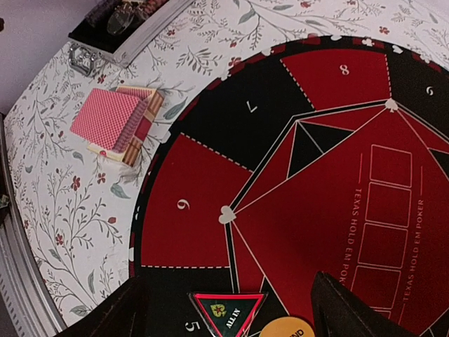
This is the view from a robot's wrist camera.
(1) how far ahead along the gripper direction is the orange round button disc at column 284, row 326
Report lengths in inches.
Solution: 1.2
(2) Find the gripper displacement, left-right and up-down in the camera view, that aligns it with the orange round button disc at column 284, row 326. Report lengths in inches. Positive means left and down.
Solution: [-1.9, +4.1]
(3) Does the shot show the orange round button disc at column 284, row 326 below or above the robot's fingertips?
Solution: below
